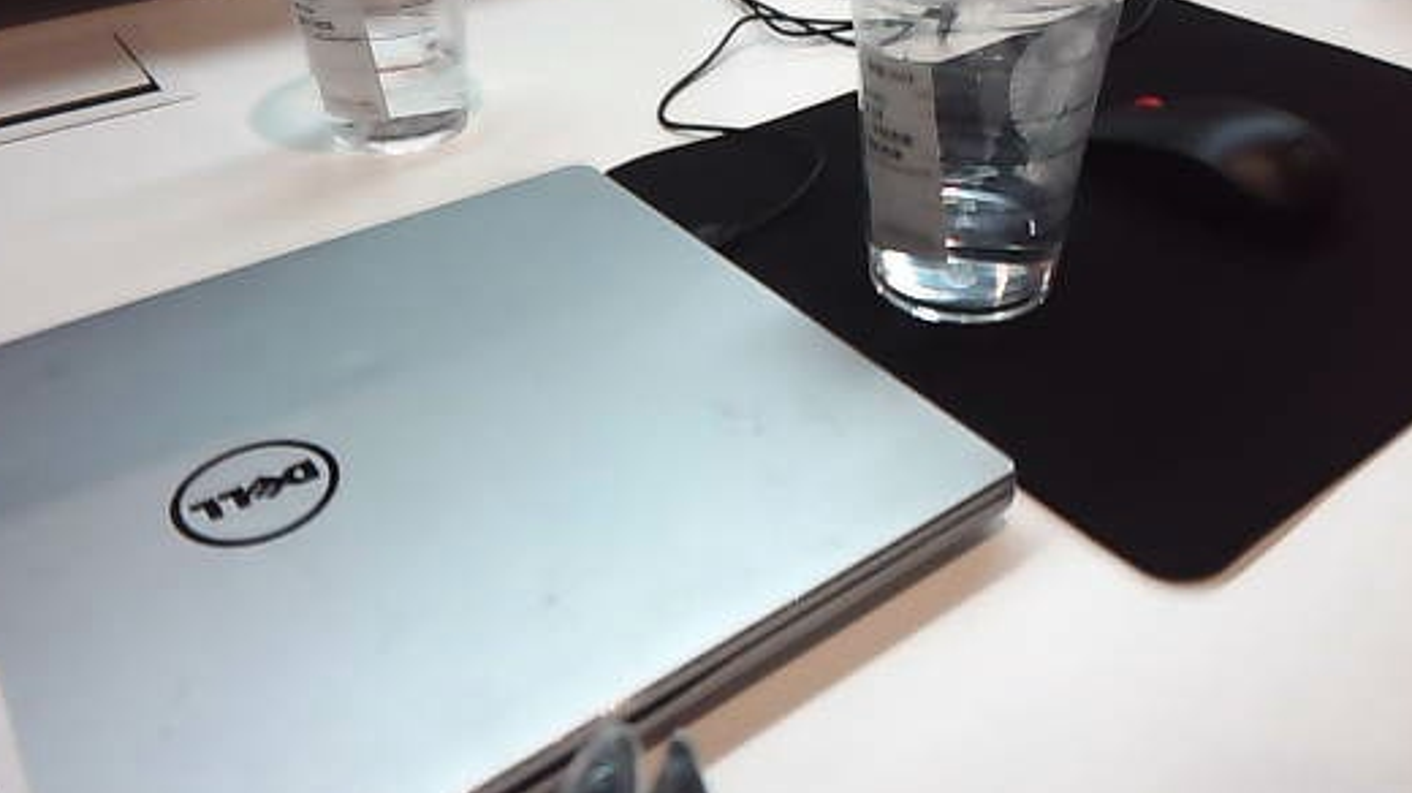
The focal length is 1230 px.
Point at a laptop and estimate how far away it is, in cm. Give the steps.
Position in the image: (305, 541)
Edges: (0, 691), (919, 397)
Span in pixels = √((919 − 0)² + (691 − 397)²) = 965 px
True span ≈ 23.0 cm
Distance from the camera = focal length × true span ÷ span in pixels = 1230 × 23.0 ÷ 965 = 29.3 cm
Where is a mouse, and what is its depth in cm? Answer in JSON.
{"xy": [1247, 156], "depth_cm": 45.3}
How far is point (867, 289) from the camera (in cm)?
42.8
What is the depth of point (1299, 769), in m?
0.270
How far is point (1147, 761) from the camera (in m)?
0.272
